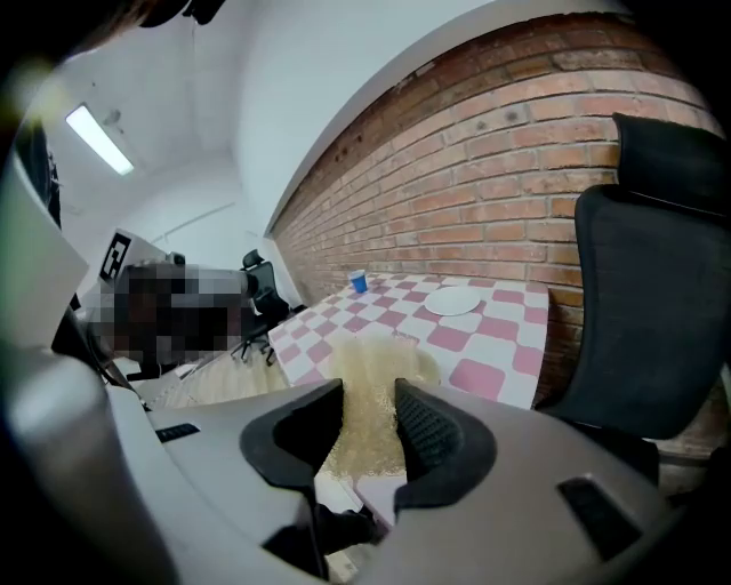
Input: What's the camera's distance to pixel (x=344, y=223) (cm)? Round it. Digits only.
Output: 96
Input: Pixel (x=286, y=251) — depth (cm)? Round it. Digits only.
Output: 230
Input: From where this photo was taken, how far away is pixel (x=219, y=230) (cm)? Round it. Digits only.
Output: 221
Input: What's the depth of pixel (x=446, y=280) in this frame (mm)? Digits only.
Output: 598
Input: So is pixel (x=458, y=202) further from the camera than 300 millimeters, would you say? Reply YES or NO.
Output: YES.
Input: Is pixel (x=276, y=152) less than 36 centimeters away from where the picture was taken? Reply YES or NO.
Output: NO.
